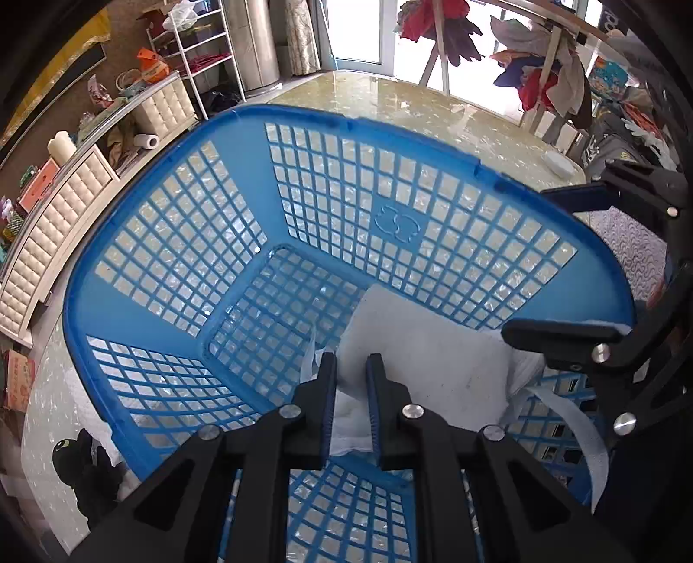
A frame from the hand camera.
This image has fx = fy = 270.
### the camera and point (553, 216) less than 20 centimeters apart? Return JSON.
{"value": true}

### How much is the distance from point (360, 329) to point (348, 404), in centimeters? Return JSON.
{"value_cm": 4.4}

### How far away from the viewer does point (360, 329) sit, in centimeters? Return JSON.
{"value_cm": 13.9}

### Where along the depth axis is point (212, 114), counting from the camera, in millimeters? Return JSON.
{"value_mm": 1196}

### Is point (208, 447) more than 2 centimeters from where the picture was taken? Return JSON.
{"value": true}

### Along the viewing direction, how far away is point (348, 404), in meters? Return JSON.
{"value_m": 0.140}

